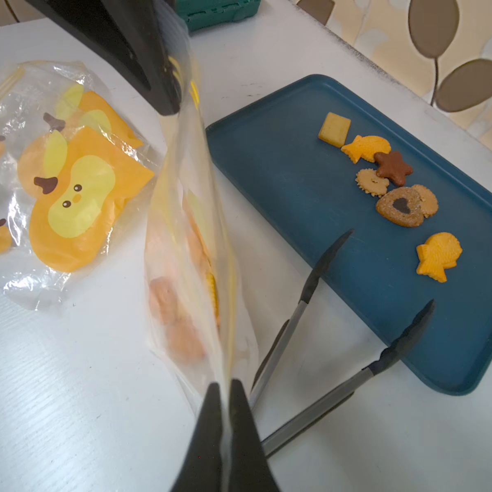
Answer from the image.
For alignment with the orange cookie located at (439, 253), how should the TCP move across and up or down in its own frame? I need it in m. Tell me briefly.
Shift 0.241 m right and 0.059 m down.
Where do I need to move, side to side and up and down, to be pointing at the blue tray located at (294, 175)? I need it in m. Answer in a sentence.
Move 0.093 m right and 0.002 m up to align with the blue tray.
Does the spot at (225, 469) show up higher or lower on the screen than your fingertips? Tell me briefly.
The spot at (225, 469) is lower in the 2D image.
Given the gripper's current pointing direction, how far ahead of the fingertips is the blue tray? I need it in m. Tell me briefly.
Around 0.288 m forward.
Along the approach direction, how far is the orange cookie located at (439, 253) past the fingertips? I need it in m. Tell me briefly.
About 0.207 m, forward only.
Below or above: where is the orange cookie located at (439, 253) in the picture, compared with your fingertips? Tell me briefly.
In the picture, the orange cookie located at (439, 253) is above the fingertips.
